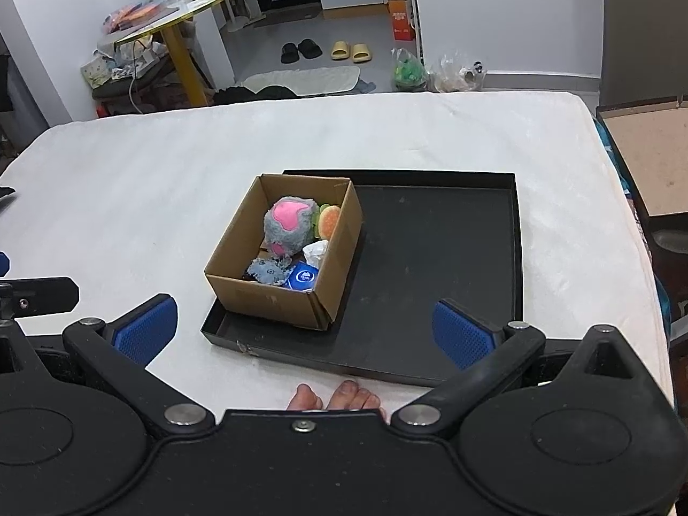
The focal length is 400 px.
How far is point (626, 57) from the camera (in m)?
0.654
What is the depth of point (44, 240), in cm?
84.0
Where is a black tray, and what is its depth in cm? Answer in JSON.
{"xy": [439, 235], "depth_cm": 58.1}
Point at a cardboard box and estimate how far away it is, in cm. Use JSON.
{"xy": [308, 310], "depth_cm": 47.4}
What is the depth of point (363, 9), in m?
2.764
